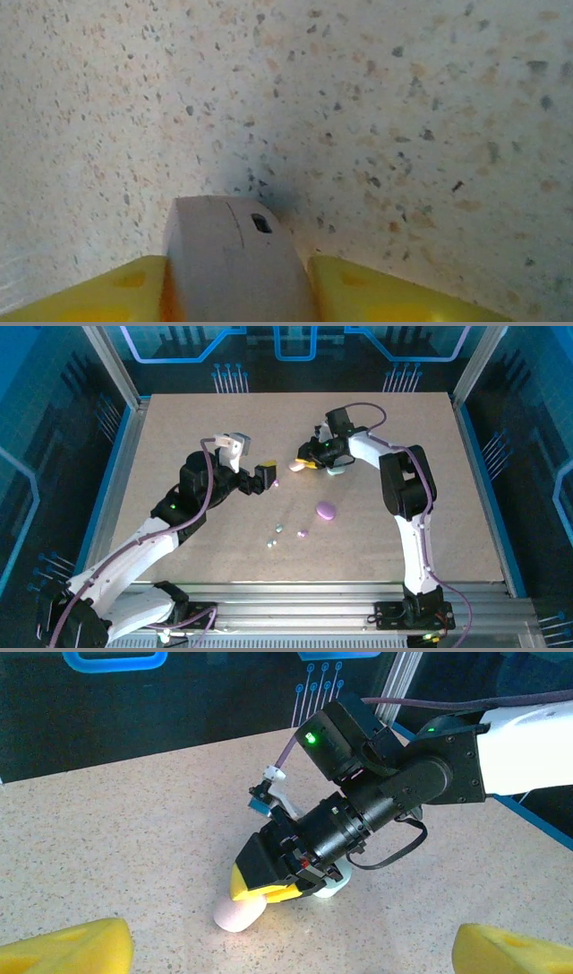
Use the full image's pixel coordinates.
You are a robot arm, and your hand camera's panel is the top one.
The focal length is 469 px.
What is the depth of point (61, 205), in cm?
23.8
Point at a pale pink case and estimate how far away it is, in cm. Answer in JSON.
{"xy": [241, 295], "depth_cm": 7.8}
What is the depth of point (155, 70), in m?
0.143
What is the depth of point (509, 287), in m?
0.079
